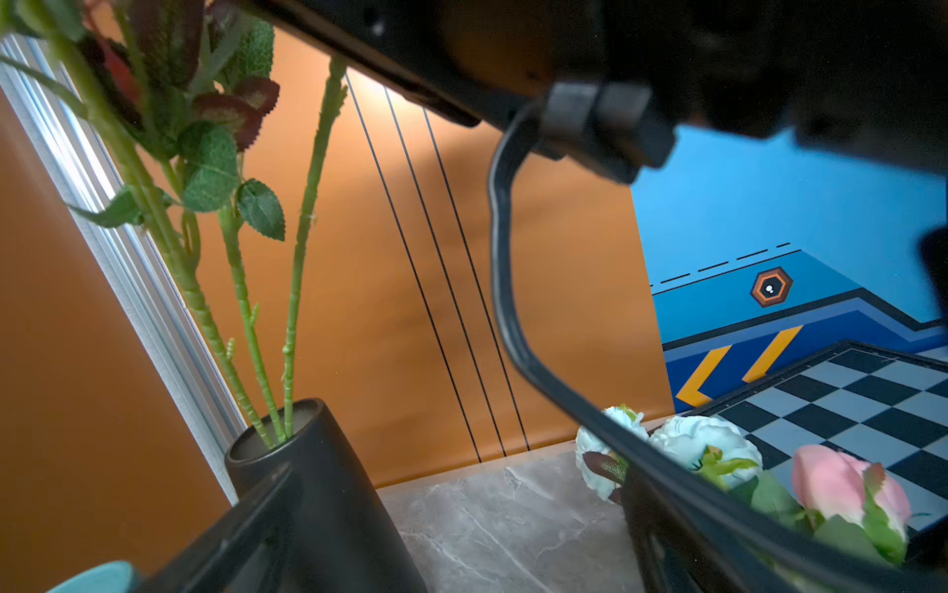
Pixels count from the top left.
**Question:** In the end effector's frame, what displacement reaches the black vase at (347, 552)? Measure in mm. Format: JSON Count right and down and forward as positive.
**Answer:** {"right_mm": -77, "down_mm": 154, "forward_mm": 60}

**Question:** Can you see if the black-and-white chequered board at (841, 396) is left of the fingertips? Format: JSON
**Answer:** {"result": false}

